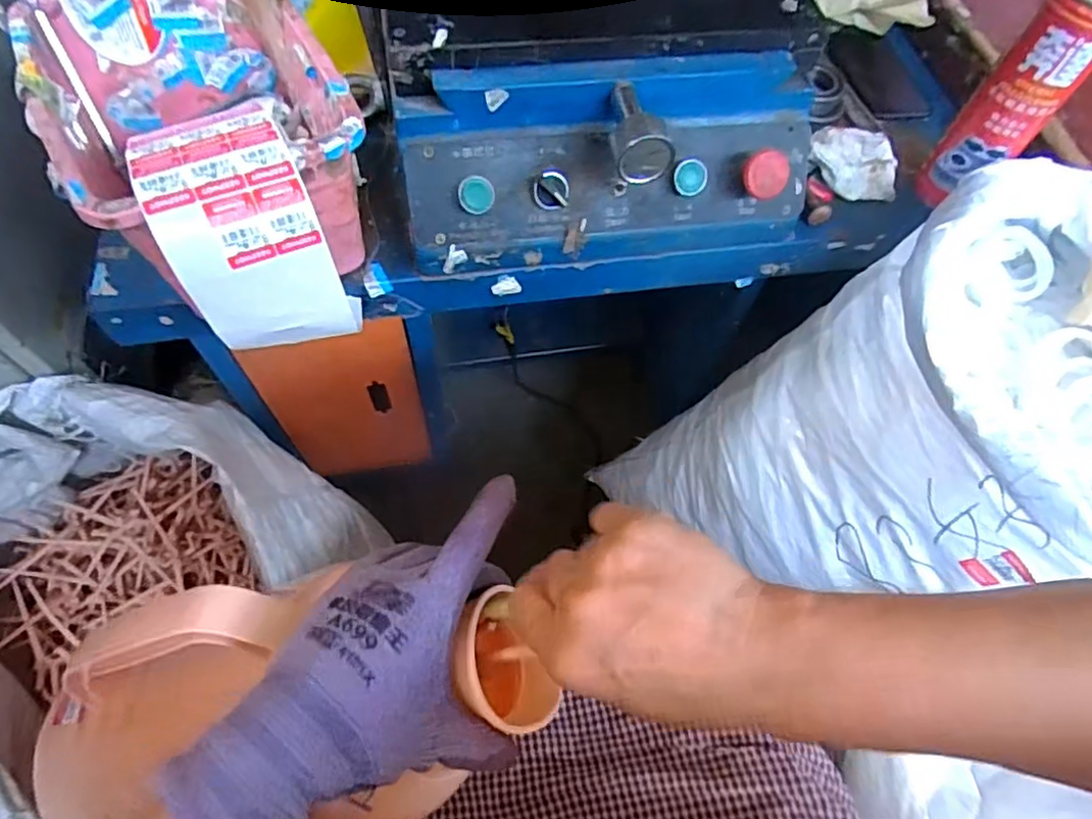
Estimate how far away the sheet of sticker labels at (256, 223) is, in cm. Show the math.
Edge pixels: (193, 120), (288, 344)
Real size ≈ 15.9 cm
Size in pixels = √((288 − 193)² + (344 − 120)²) = 243 px
Focal length ≈ 630 px
Depth = focal length × real size ÷ size in pixels = 630 × 15.9 ÷ 243 = 41.2 cm
